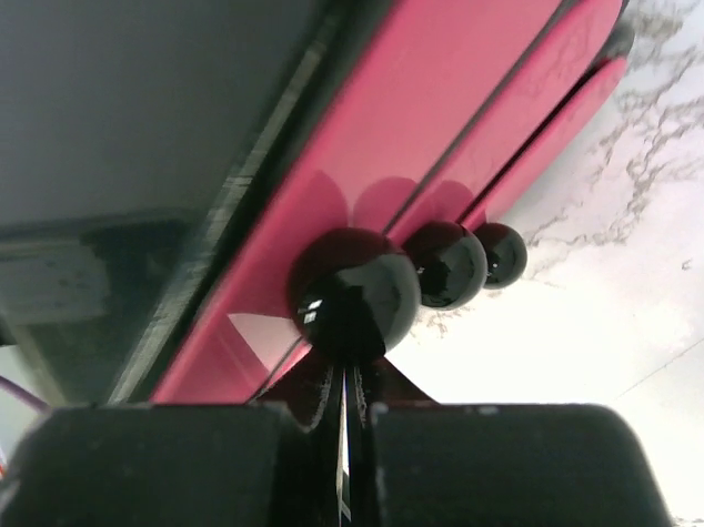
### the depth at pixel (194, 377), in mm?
104 millimetres

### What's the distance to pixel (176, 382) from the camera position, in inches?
4.0 inches

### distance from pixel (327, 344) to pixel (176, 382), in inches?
1.4 inches

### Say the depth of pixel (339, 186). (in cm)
9.5 centimetres

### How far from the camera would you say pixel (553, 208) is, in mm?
214 millimetres

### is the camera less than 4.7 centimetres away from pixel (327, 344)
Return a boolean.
False

